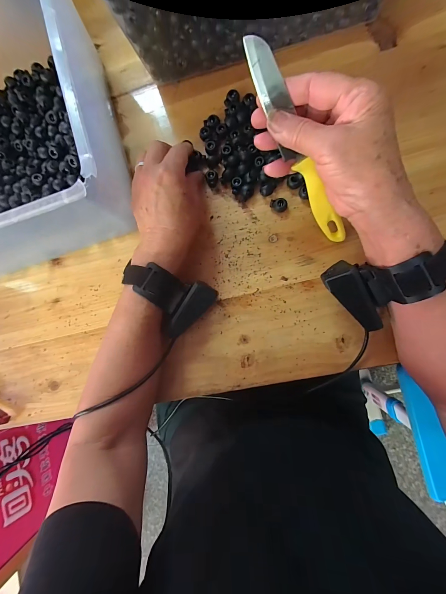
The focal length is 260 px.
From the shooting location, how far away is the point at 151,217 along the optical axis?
0.867ft

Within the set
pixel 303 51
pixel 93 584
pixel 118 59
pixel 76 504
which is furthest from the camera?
pixel 118 59

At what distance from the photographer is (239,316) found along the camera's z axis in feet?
1.020

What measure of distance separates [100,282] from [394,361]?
35.3cm

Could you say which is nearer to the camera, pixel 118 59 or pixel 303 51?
pixel 303 51

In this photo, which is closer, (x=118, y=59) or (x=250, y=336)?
(x=250, y=336)

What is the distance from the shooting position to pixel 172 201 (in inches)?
10.13

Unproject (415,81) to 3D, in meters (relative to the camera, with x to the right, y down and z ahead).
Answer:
(0.217, -0.243, 0.298)

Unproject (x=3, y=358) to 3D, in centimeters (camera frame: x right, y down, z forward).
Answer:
(-29.4, 8.2, 35.4)

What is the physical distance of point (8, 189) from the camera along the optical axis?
0.320 m

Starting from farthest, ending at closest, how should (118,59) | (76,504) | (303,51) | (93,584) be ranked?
(118,59), (303,51), (76,504), (93,584)

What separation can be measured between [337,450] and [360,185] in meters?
0.300

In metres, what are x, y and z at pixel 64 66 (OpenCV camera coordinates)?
(-0.121, -0.176, 0.202)

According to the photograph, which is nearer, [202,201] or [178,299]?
[178,299]

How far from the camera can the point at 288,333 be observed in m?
0.302

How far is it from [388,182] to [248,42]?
5.40 inches

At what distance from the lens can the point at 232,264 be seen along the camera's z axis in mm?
315

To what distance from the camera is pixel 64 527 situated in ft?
0.636

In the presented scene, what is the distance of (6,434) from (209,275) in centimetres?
55.9

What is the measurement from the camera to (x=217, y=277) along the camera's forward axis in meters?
0.316

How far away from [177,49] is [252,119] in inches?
6.27

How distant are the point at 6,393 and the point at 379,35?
0.633m

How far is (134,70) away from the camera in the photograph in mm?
348
